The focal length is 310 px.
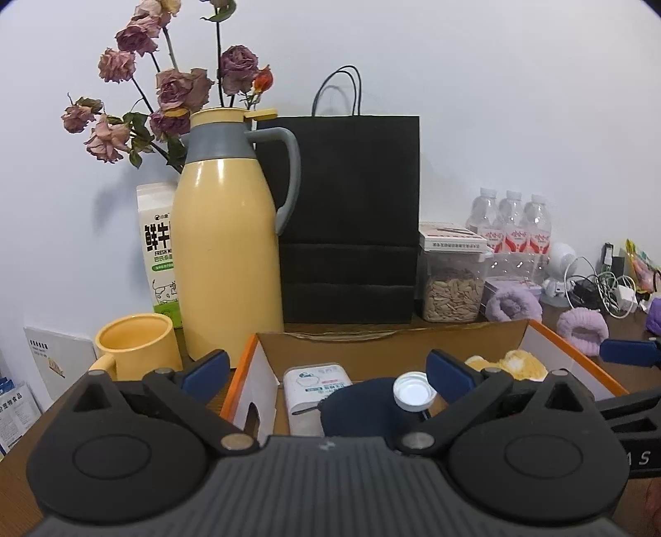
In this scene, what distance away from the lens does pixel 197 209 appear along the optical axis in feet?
1.02

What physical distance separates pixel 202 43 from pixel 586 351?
2.903ft

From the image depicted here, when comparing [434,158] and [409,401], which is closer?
[409,401]

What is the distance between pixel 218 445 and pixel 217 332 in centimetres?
30.5

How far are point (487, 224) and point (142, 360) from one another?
0.58m

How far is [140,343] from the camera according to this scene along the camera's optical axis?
316 millimetres

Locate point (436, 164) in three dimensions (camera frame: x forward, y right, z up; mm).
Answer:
(530, 203, 210)

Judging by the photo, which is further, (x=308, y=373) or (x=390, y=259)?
(x=390, y=259)

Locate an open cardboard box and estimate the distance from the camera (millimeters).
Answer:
(372, 343), 314 millimeters

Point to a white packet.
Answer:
[316,384]

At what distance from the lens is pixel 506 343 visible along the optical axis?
323mm

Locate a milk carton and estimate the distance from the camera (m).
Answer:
(159, 248), 0.411 m

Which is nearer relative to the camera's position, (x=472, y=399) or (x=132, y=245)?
(x=472, y=399)

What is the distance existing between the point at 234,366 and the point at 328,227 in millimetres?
243

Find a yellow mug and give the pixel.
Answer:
[136, 343]

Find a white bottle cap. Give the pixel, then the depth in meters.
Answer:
[413,390], 0.192 meters

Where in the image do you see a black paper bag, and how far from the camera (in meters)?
(351, 215), 0.457 meters

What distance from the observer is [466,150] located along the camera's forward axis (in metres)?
0.52

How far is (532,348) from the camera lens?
0.993 ft

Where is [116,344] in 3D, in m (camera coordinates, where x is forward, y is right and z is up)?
(0.290, -0.246, -0.080)

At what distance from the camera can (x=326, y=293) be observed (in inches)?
19.05

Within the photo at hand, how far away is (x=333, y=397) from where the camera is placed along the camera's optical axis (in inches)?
8.35

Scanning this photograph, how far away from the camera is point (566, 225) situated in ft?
1.79
